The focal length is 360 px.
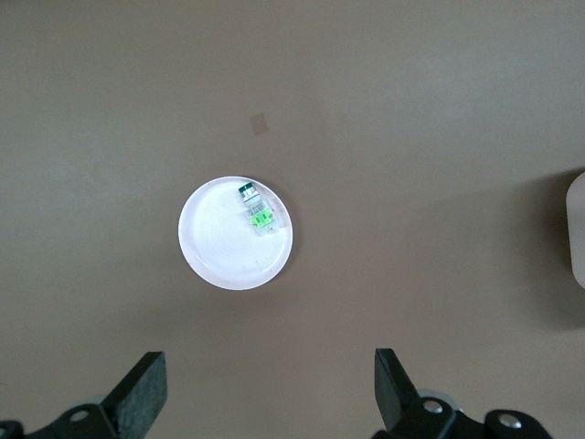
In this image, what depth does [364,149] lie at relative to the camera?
0.55 m

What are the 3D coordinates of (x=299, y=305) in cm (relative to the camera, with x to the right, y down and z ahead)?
(0.7, 13.6, 59.3)

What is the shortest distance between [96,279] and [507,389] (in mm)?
727

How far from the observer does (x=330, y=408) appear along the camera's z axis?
620 millimetres

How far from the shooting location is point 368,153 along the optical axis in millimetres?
545

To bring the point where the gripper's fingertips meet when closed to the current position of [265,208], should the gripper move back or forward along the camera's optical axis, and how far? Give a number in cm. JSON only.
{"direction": "forward", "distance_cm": 38.3}

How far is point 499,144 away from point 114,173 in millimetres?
607

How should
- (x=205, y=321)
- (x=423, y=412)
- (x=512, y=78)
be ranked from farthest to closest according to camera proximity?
(x=205, y=321), (x=512, y=78), (x=423, y=412)

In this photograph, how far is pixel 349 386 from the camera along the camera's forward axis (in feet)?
2.00

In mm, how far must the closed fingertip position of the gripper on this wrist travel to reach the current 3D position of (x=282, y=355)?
475

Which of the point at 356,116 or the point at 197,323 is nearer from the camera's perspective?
the point at 356,116

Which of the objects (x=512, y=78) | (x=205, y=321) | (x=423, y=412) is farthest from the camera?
(x=205, y=321)

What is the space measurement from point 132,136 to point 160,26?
174mm

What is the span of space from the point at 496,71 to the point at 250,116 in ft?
1.21

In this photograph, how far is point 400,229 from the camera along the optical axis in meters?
0.56

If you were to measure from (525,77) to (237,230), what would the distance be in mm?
489

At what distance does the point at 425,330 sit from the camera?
1.918ft

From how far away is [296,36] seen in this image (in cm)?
52.5

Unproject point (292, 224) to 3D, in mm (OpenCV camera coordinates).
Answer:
(-4, 2, 571)

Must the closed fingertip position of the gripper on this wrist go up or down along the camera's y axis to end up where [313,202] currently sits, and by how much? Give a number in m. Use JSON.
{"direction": "up", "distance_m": 0.095}

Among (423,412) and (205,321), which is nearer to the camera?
(423,412)

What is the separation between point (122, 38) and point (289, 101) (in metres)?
0.28

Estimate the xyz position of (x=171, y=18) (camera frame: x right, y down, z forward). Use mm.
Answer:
(-188, -310, 533)

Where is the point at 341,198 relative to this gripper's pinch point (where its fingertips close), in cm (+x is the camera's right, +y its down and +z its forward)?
(8.3, -10.2, 39.5)

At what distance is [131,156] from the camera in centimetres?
57.1

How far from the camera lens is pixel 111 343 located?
629 mm

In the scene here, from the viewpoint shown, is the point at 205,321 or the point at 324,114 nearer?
the point at 324,114
